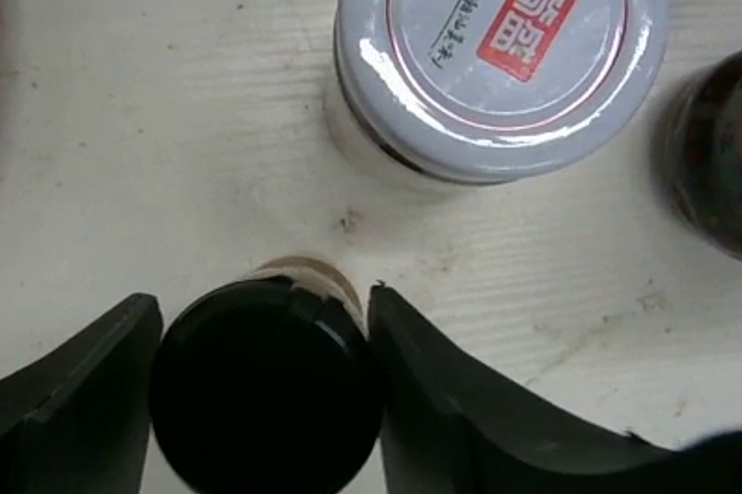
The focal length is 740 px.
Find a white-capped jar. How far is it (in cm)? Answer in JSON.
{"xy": [500, 34], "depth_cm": 13.5}
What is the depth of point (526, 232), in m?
0.228
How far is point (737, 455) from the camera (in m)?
0.033
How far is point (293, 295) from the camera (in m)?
0.121
